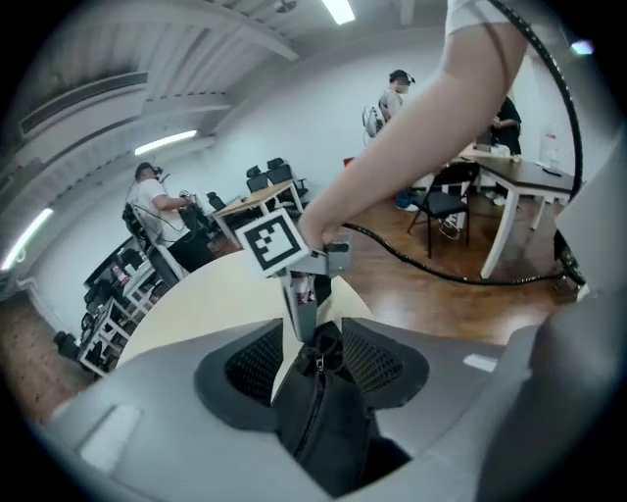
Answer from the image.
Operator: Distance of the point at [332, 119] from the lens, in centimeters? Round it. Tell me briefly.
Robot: Looking through the camera, the point at [332, 119] is about 191 centimeters away.
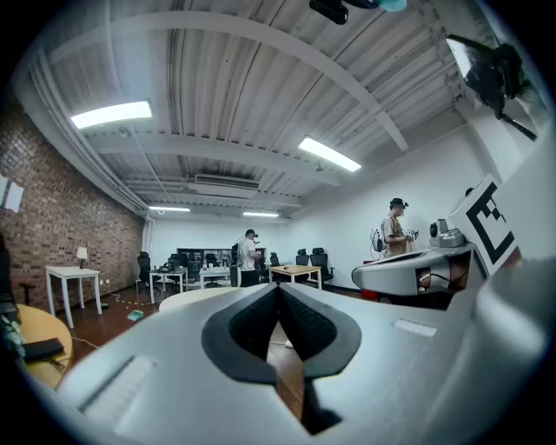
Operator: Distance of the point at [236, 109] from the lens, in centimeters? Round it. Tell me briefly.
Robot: Looking through the camera, the point at [236, 109] is about 142 centimeters away.
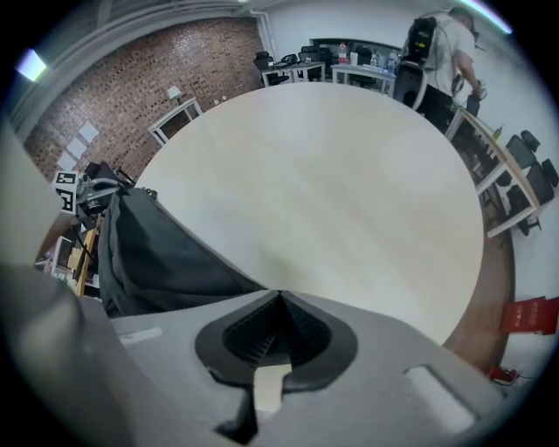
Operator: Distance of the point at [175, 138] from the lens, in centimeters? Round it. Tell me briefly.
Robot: Looking through the camera, the point at [175, 138] is about 40 centimeters away.
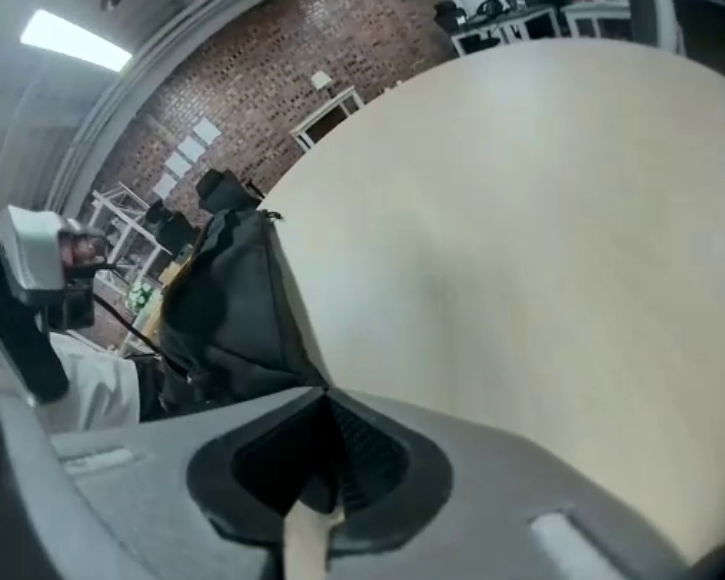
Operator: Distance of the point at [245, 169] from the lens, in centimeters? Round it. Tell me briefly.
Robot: Looking through the camera, the point at [245, 169] is about 221 centimeters away.
